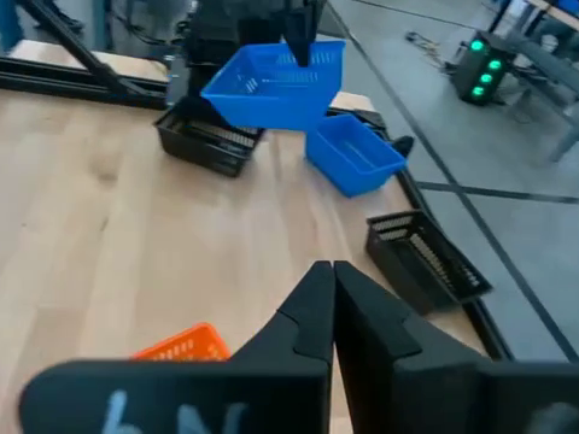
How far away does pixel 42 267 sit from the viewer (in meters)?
0.42

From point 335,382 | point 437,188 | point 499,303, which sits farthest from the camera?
point 437,188

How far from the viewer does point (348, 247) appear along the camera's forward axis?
1.881 ft

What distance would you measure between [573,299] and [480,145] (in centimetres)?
140.0

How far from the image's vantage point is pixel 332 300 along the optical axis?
0.271 feet

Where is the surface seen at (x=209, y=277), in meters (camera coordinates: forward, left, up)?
(0.470, 0.097, -0.074)

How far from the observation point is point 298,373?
0.116ft

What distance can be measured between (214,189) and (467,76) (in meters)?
3.62

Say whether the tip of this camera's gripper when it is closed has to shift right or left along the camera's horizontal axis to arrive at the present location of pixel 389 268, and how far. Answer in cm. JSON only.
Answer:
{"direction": "right", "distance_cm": 12.6}

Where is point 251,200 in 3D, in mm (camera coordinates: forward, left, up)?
(589, 58, 25)

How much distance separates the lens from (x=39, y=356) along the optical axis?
0.36 m

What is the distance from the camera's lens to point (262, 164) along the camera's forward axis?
2.163 feet

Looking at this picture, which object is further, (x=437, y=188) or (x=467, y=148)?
(x=467, y=148)

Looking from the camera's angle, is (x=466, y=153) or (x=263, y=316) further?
(x=466, y=153)

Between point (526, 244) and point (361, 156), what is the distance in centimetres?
197.0

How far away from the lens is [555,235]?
93.11 inches

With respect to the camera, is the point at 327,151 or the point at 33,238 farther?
the point at 327,151

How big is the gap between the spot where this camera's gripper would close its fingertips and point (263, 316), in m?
0.36

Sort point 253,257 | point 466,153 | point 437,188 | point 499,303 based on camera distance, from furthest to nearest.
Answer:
point 466,153, point 437,188, point 499,303, point 253,257

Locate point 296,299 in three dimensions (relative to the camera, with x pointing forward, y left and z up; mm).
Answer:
(79, -1, -17)

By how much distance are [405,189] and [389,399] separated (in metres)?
0.68

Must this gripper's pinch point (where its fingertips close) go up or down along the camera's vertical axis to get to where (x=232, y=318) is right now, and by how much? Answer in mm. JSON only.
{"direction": "down", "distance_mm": 97}

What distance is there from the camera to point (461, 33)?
4.75 m

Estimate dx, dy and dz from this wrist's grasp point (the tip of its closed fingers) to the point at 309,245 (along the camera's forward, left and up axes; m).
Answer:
(0.445, -0.018, -0.022)

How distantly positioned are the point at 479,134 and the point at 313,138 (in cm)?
291.8

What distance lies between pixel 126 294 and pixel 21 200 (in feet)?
0.64

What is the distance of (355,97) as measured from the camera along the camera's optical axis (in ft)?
3.05
